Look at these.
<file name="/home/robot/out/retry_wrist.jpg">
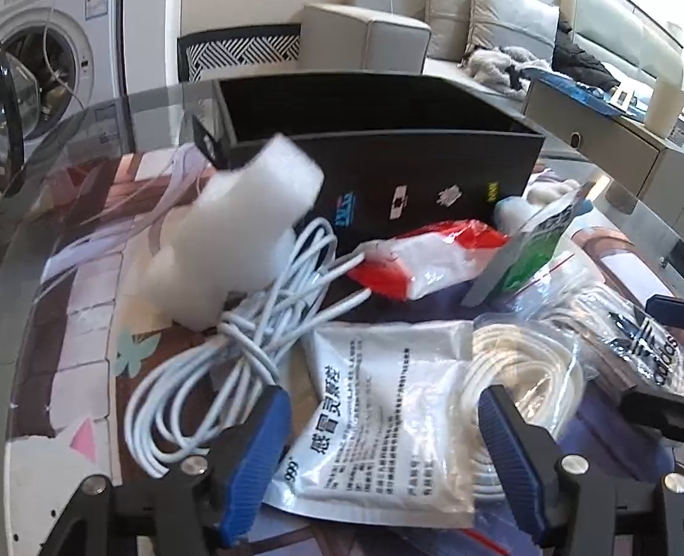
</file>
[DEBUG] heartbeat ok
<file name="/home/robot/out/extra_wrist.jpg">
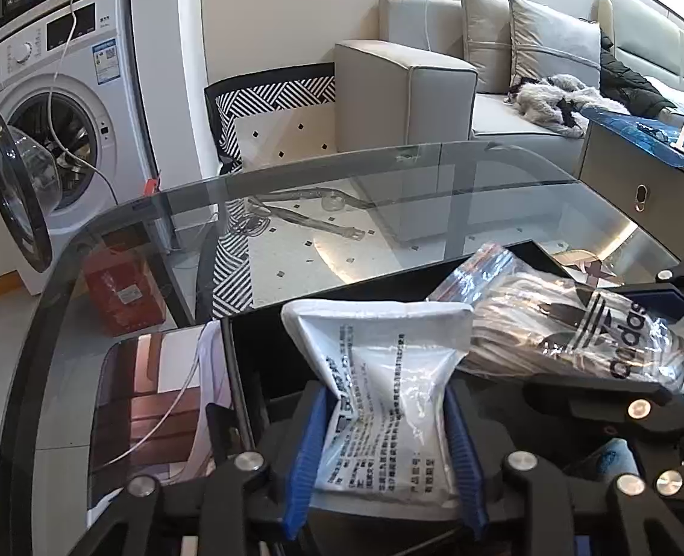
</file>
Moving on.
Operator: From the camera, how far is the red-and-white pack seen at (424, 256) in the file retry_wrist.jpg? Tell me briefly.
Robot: Looks like 0.146 meters.
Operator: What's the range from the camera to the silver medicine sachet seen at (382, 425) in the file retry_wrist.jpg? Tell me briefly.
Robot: That's 0.114 meters.
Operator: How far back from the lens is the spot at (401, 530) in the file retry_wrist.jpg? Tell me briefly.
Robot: The spot at (401, 530) in the file retry_wrist.jpg sits about 0.102 meters away.
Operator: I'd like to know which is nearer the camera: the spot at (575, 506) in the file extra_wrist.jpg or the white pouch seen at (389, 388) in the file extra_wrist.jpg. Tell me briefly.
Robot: It looks like the spot at (575, 506) in the file extra_wrist.jpg is nearer.
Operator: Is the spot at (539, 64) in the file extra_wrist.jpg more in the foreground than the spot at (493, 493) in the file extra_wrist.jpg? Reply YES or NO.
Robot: NO
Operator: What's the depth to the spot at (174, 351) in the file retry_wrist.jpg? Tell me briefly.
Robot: That's 0.149 meters.
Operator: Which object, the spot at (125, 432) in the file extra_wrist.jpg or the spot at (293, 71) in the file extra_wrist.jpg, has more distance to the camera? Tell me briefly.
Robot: The more distant is the spot at (293, 71) in the file extra_wrist.jpg.
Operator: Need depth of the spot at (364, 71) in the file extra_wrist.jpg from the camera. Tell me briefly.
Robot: Roughly 1.000 meters.
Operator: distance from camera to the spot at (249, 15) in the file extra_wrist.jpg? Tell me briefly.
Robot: Somewhere near 1.129 meters.
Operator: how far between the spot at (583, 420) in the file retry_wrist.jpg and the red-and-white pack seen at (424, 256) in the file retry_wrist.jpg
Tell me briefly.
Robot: Just about 0.107 meters.
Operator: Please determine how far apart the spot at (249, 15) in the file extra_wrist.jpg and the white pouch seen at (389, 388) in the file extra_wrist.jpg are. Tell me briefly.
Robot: Straight line: 1.508 meters.
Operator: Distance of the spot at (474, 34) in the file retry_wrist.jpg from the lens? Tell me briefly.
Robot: About 1.135 meters.
